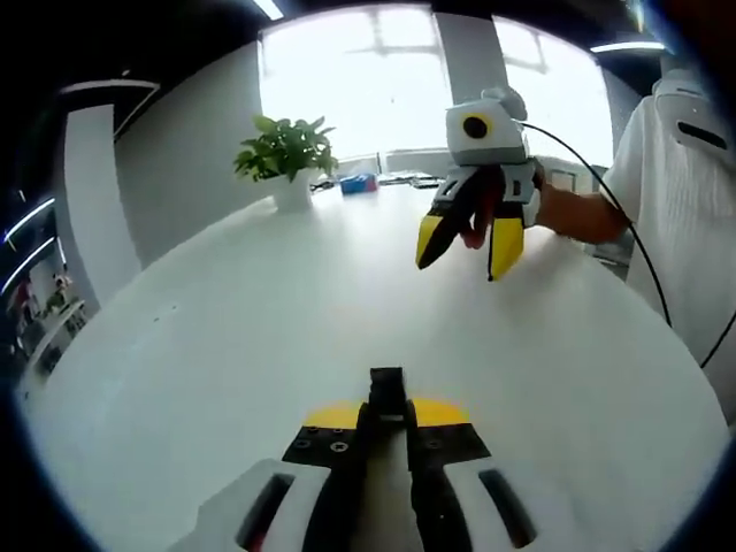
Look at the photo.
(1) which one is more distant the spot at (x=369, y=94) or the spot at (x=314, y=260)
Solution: The spot at (x=369, y=94)
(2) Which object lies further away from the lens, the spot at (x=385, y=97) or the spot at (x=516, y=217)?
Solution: The spot at (x=385, y=97)
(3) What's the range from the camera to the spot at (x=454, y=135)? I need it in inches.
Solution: Approximately 7.8 in
